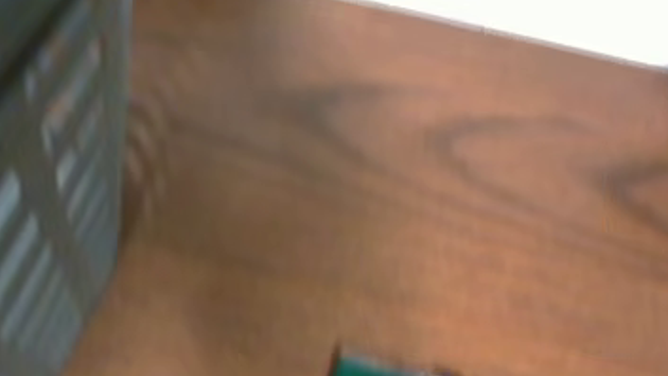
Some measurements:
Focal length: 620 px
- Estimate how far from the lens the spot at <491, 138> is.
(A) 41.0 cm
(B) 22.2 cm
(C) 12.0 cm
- (A) 41.0 cm
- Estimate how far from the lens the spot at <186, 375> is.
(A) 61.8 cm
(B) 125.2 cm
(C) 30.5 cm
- (C) 30.5 cm
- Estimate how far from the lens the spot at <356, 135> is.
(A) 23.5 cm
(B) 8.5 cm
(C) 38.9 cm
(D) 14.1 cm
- (C) 38.9 cm
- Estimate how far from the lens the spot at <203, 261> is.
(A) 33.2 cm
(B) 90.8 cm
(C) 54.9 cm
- (A) 33.2 cm
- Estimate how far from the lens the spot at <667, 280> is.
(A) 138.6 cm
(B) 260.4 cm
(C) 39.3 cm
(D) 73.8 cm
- (C) 39.3 cm
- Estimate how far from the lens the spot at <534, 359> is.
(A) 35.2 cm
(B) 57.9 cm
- (A) 35.2 cm
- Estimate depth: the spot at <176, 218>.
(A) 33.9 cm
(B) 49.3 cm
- (A) 33.9 cm
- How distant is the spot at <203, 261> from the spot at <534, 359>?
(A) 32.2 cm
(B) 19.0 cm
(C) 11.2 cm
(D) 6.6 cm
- (B) 19.0 cm
